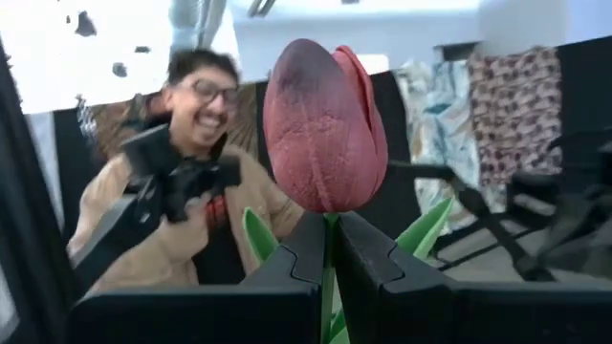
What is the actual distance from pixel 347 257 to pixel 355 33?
2755 mm

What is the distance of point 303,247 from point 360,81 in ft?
0.178

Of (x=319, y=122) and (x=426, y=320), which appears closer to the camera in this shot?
(x=426, y=320)

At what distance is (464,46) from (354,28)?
3.077 feet

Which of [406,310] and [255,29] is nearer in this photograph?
[406,310]

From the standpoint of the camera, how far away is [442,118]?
1972 millimetres

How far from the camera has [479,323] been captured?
3.5cm

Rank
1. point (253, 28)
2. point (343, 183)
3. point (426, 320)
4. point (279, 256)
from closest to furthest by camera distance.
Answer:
point (426, 320)
point (279, 256)
point (343, 183)
point (253, 28)

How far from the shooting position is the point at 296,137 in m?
0.090

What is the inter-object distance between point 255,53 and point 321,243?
8.767ft

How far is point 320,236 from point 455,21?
3.042 m

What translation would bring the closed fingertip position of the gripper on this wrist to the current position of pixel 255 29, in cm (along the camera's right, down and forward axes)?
(-40.5, -116.7, 241.0)

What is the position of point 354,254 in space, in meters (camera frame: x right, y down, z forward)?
(0.012, 0.020, 0.075)

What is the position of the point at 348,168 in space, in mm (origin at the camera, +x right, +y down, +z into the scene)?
(13, 0, 88)

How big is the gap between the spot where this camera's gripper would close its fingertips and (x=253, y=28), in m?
2.712

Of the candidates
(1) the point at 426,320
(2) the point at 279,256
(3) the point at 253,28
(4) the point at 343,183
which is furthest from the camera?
(3) the point at 253,28

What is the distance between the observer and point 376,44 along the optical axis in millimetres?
2558

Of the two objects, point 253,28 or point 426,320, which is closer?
point 426,320

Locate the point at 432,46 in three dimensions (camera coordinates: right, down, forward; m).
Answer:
(1.067, -1.029, 2.564)

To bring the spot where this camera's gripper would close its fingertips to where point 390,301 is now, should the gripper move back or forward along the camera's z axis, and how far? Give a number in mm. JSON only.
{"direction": "back", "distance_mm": 53}

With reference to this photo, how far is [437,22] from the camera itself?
255.3cm

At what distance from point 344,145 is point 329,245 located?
29 millimetres

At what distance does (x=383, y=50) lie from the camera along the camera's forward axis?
8.403 ft

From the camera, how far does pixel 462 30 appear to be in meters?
2.557

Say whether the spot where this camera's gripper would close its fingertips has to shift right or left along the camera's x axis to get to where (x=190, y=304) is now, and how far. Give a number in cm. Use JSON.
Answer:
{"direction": "left", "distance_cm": 2.3}

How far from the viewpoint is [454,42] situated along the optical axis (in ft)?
8.407

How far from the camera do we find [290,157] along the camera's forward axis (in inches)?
3.64
